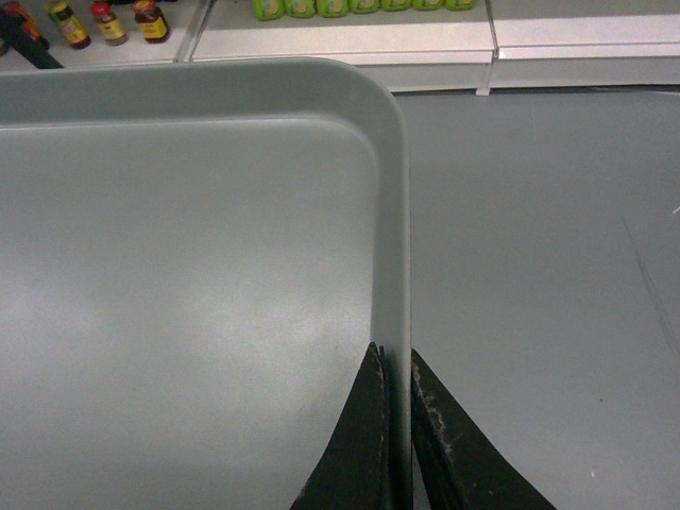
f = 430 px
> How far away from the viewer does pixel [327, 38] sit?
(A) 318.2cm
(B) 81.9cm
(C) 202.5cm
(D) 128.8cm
(D) 128.8cm
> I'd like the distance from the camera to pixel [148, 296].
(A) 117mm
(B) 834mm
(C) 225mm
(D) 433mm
(A) 117mm
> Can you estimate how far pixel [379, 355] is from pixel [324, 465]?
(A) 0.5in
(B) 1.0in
(B) 1.0in
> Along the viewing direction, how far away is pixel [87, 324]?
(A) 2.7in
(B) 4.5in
(B) 4.5in
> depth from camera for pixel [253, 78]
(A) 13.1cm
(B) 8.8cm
(A) 13.1cm
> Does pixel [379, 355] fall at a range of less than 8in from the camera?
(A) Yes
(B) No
(A) Yes
